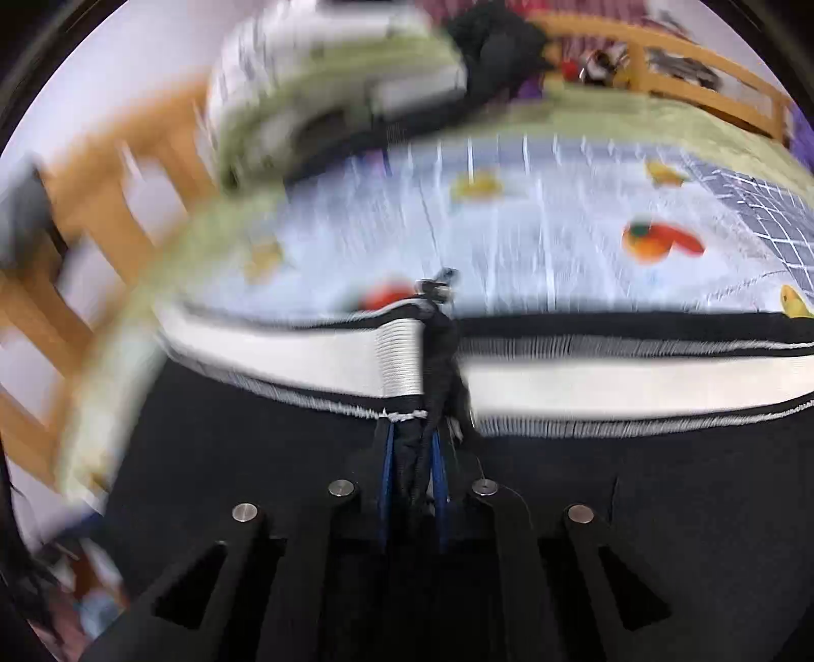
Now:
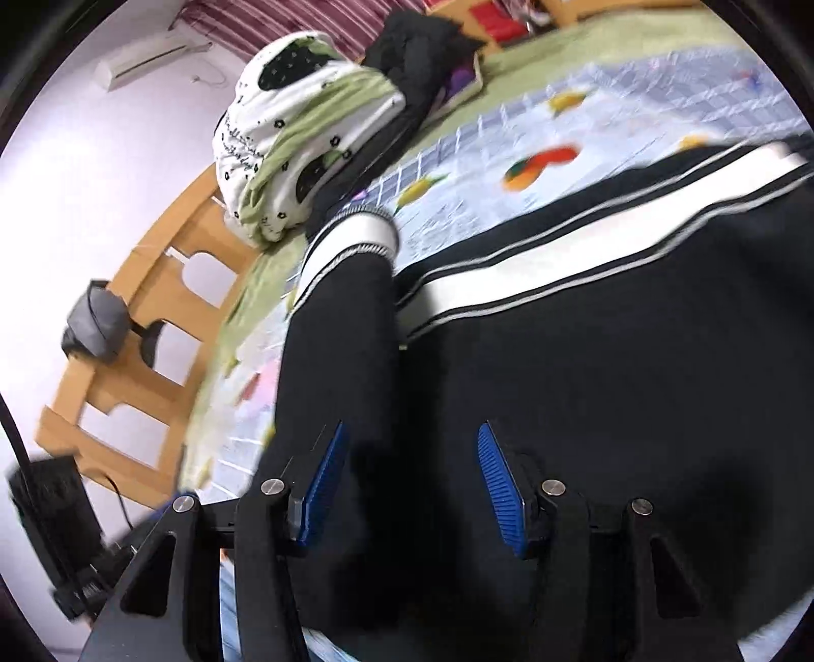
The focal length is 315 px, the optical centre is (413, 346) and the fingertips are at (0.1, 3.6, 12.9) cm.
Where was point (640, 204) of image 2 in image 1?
[786, 356]
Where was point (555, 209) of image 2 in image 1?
[719, 324]
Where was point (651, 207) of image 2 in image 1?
[793, 363]
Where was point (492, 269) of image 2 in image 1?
[647, 363]
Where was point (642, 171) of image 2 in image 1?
[786, 320]
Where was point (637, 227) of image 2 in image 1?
[780, 379]
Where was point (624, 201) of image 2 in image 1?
[776, 348]
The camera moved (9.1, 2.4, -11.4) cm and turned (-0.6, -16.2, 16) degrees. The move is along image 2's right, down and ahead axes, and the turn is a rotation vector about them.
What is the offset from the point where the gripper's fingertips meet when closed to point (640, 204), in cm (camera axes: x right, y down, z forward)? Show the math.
In image 1: (786, 356)
Lens distortion: too large to triangulate
Estimated depth ≈ 13.6 cm
Right of the camera ≈ 13.5 cm
Down from the camera ≈ -8.4 cm
Offset = (right, down, depth) - fingertips = (13.5, -8.4, 13.6) - (0.1, 3.6, 12.9) = (13.4, -12.0, 0.7) cm
Between the fingers? no
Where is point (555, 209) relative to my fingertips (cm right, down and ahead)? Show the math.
In image 1: (719, 324)
Lens distortion: too large to triangulate
Estimated depth ≈ 17.6 cm
Right of the camera ≈ 9.3 cm
Down from the camera ≈ -9.0 cm
Offset = (right, down, depth) - fingertips = (9.3, -9.0, 17.6) - (0.1, 3.6, 12.9) = (9.2, -12.6, 4.7) cm
Between the fingers? no
